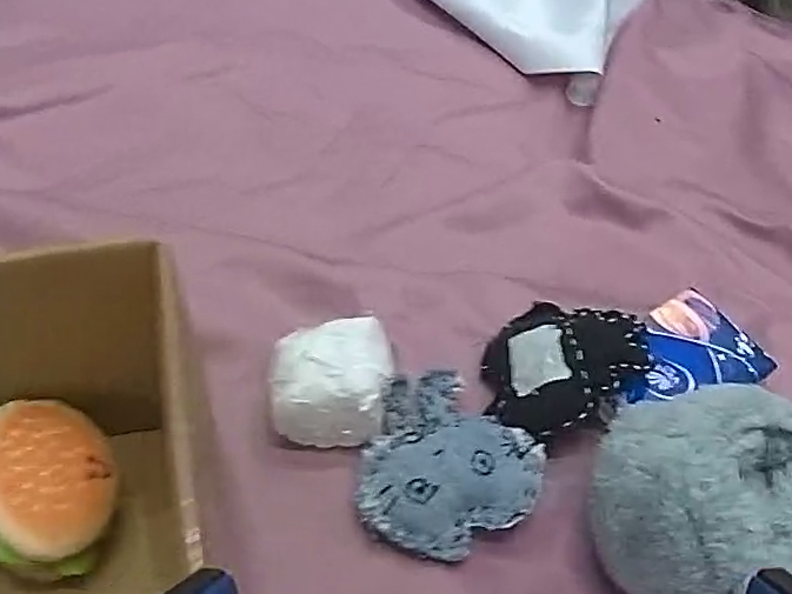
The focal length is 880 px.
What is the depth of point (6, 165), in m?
0.372
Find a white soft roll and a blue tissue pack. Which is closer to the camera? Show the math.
White soft roll: pixel (328, 381), depth ~ 30.2 cm
Blue tissue pack: pixel (699, 346), depth ~ 34.6 cm
Depths: 30.2 < 34.6
Closer to the camera: white soft roll
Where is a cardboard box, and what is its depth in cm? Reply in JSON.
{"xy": [175, 340], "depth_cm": 21.7}
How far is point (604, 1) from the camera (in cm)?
51.5
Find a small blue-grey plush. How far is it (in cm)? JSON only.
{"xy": [440, 487], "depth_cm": 29.5}
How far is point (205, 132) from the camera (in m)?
0.411
